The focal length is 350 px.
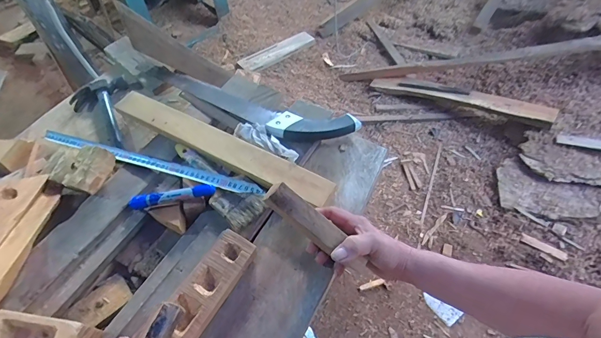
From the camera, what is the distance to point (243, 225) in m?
0.507

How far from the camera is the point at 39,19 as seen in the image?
1.155 m

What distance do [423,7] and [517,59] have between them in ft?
2.372

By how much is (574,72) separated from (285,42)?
143.8 centimetres

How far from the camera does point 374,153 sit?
0.619 m

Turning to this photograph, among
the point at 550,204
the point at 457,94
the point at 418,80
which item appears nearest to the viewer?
the point at 550,204

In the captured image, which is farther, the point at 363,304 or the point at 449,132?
the point at 449,132

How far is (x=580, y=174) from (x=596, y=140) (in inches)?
6.44

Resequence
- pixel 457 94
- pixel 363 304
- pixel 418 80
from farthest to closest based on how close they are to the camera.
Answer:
pixel 418 80 → pixel 457 94 → pixel 363 304

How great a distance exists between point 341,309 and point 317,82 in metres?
1.182

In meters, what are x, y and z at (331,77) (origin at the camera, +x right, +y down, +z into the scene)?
(0.168, -0.492, 1.876)

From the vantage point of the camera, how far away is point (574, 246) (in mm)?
1253

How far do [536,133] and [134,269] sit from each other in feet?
5.208

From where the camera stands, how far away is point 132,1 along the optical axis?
1800 mm

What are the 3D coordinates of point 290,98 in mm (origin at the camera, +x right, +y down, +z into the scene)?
(-48, -354, 1760)

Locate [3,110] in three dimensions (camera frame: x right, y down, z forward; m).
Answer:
(-1.564, -0.306, 1.834)

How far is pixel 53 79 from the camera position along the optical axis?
196.6cm

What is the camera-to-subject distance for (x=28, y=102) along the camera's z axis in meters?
1.878

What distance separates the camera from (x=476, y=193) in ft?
4.615

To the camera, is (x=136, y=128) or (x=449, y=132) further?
(x=449, y=132)

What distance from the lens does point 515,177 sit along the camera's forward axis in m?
1.401

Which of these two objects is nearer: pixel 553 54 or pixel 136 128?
pixel 136 128

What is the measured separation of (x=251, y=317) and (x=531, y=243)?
1218mm
